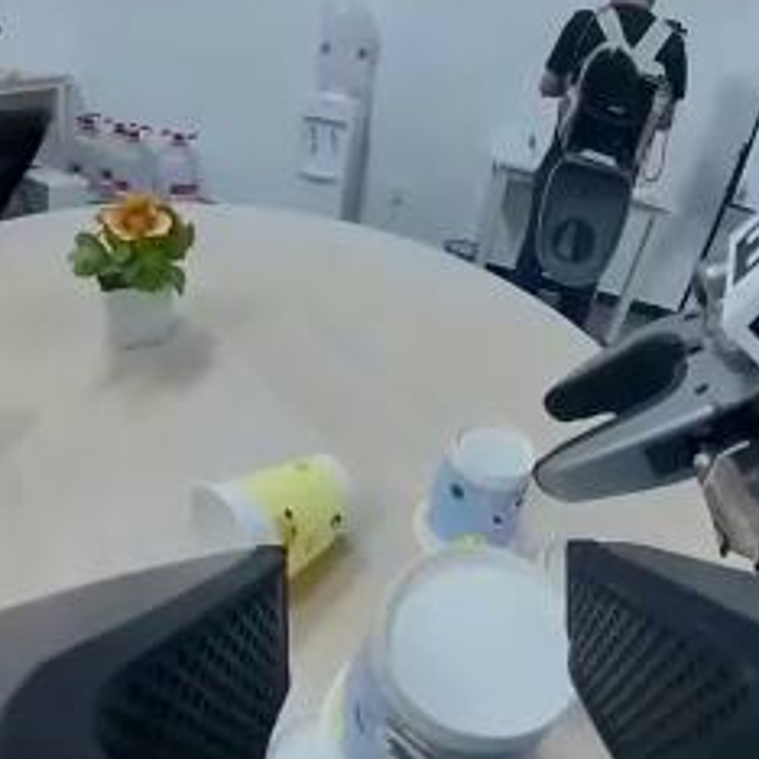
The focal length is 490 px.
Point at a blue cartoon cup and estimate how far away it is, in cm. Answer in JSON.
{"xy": [484, 478], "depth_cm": 27.8}
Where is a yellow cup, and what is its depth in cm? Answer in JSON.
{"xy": [296, 507], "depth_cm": 25.4}
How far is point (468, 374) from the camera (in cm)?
51.6
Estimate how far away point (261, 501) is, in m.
0.24
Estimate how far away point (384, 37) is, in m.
2.38
